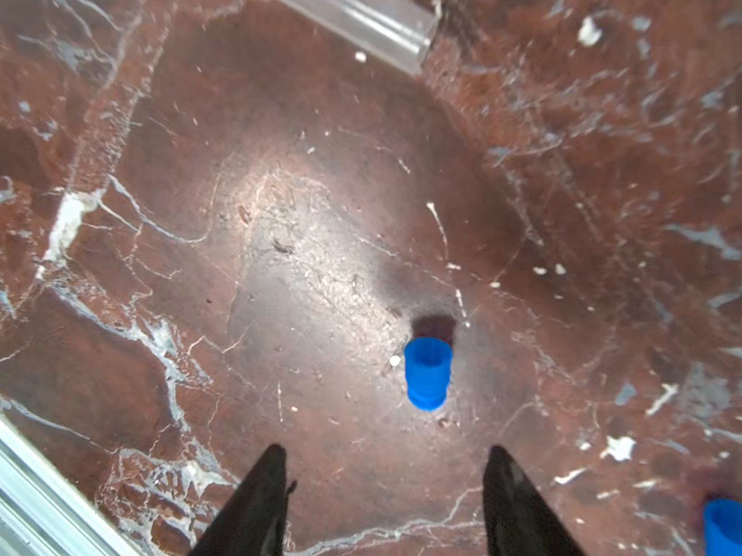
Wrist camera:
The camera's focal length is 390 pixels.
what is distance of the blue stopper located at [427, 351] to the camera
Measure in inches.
5.2

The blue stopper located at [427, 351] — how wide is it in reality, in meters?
0.015

